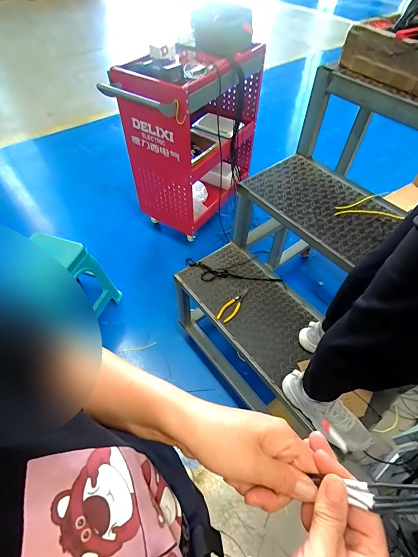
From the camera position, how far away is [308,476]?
0.25m

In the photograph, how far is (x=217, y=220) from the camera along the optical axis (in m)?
1.85

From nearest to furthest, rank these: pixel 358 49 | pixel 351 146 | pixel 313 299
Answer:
pixel 358 49 → pixel 351 146 → pixel 313 299

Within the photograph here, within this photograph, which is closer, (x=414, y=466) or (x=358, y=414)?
(x=358, y=414)

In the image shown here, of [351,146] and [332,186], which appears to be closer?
[332,186]

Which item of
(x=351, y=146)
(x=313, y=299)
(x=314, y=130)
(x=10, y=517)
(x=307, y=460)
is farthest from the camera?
(x=313, y=299)

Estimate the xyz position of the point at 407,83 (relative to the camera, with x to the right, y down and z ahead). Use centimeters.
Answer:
(51.6, -50.7, 76.4)

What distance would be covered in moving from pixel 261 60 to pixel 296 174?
1004 mm

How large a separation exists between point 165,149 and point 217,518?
60.73 inches

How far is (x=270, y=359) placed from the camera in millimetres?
934

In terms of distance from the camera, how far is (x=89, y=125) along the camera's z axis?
84.40 inches

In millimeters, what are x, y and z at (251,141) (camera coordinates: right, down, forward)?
(273, -890, 1912)

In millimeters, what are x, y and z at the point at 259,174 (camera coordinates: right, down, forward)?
(176, -363, 1027)

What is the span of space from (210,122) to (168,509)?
193.0 cm

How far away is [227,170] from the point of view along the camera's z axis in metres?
1.76

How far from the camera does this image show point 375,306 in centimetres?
44.2

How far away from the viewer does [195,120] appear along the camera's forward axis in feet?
5.73

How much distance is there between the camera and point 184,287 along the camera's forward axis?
3.598ft

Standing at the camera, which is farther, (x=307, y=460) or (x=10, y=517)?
(x=307, y=460)

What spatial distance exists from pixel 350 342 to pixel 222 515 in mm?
961

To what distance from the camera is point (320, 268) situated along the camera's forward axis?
179.9 cm

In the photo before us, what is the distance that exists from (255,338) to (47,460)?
0.86 meters

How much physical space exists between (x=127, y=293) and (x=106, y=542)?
1.64 m
